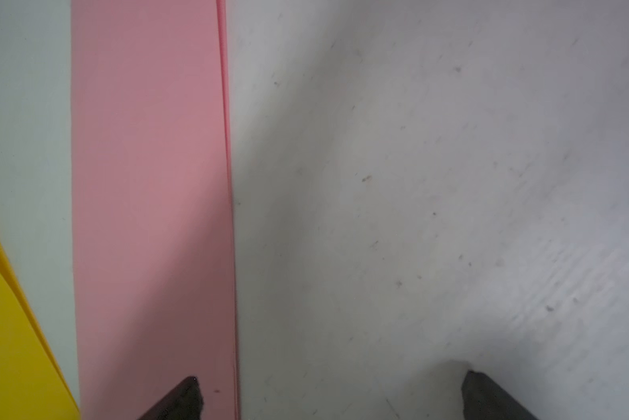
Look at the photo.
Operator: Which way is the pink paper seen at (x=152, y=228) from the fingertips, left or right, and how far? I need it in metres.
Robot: 0.094 metres to the left.
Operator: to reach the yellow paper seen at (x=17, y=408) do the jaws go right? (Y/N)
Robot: N
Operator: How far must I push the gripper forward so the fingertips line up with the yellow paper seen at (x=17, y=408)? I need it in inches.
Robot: Close to 1.0 inches.
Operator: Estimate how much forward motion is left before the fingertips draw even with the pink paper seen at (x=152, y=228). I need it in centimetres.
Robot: Around 6.2 centimetres forward.
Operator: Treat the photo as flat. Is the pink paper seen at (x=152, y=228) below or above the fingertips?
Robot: In the photo, the pink paper seen at (x=152, y=228) is above the fingertips.
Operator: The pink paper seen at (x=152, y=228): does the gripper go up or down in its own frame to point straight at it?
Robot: You'd move up.
